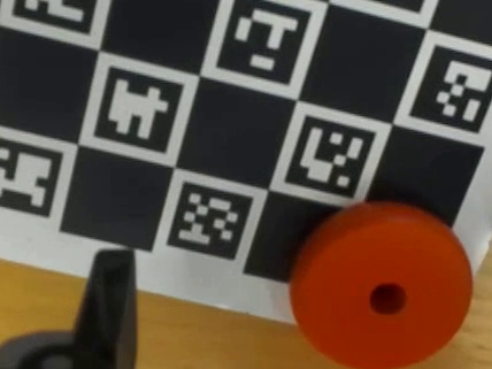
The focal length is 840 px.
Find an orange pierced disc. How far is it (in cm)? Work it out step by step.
Location: (383, 275)
Edge pixels: (290, 286), (471, 286)
Apparent span = 471 - 290 = 181 px
Physical span ≈ 3.7 cm
Distance from the camera = focal length * physical span / apparent span = 840 * 3.7 / 181 = 17.2 cm
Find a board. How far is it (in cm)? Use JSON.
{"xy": [31, 5], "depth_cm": 16.0}
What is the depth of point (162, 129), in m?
0.170
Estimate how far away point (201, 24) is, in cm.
16.2
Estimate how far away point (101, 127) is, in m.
0.170
